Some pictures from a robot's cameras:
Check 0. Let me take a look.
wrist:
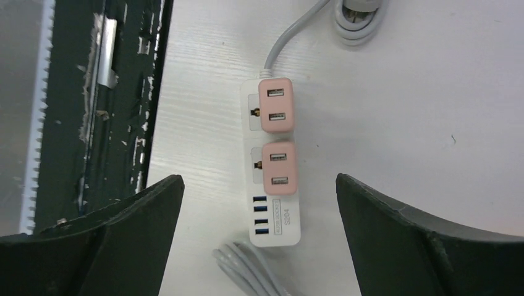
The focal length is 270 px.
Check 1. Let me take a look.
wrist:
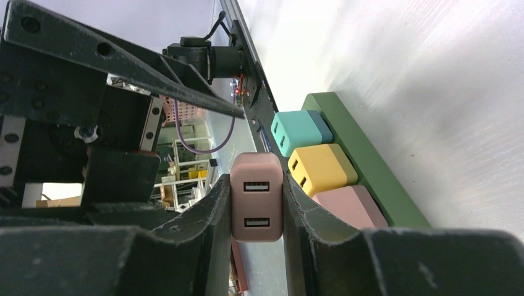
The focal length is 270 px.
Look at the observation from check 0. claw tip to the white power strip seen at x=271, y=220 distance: 114 millimeters
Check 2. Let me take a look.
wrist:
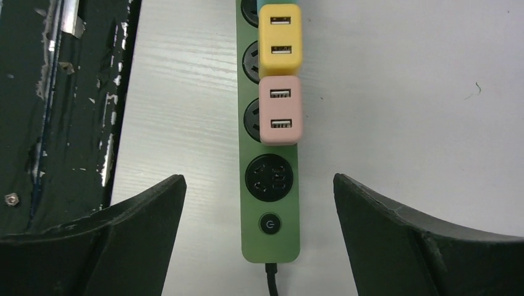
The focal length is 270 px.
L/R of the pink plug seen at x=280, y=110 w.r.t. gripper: Right
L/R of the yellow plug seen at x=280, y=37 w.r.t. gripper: Right
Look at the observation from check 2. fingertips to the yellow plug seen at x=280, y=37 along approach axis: 70 millimeters
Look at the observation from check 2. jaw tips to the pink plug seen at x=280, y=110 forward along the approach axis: 36 millimeters
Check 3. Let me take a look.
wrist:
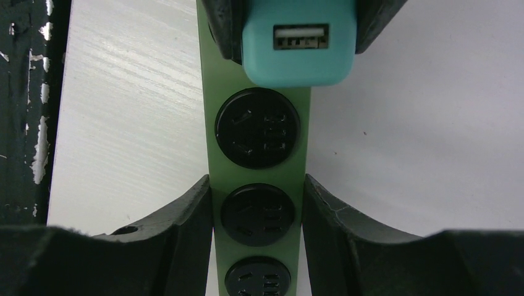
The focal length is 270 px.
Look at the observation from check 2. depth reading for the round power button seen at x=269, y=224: 202 millimeters
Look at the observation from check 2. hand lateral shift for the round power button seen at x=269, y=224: Right: 8 millimeters
